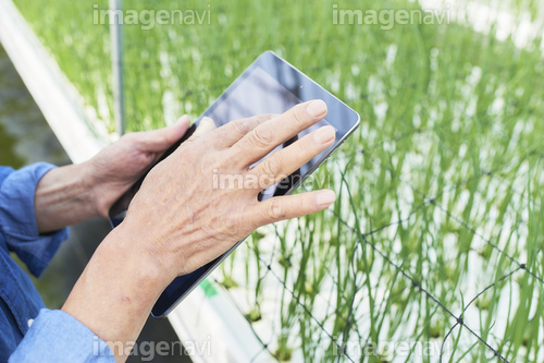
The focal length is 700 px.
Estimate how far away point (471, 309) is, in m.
0.67
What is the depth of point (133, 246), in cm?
43.6
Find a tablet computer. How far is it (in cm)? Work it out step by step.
Location: (245, 104)
Edge pixels: (151, 313), (304, 75)
Apparent size = √((304 - 151)² + (313 - 75)²) = 283 px
Real size ≈ 20.5 cm
Distance = focal length × real size / apparent size = 700 × 20.5 / 283 = 50.7 cm
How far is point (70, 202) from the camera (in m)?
0.59
